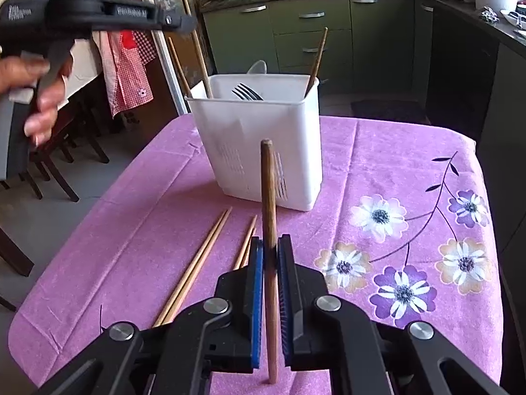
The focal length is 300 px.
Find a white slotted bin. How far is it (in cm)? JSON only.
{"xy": [233, 126], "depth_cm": 31.8}
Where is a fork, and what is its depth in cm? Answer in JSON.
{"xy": [242, 91], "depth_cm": 32.0}
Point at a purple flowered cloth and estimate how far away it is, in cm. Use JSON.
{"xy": [398, 235], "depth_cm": 32.0}
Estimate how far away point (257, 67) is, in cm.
32.9
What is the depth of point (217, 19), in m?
1.604
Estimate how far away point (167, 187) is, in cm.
45.6
